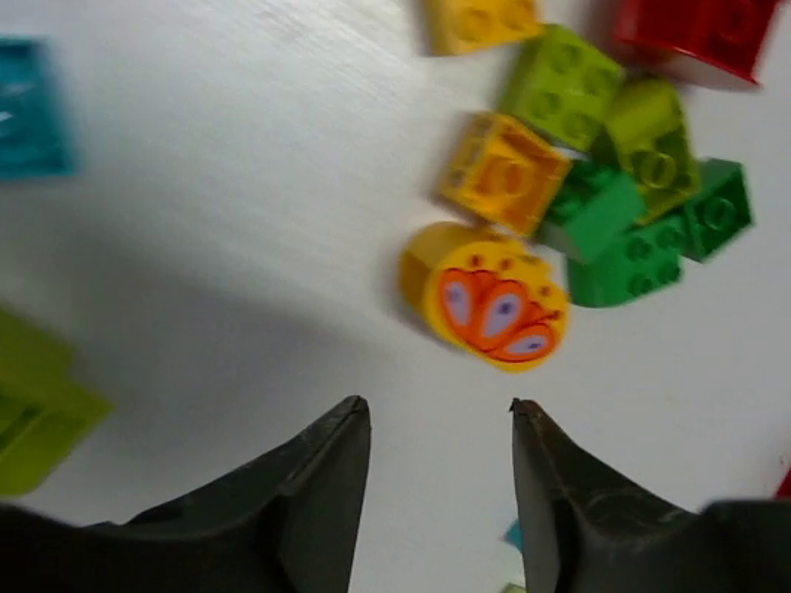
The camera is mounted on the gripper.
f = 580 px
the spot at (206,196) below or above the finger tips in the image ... Above
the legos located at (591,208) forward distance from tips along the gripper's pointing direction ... 8.9 cm
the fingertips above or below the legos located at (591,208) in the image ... Below
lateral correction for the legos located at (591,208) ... Right
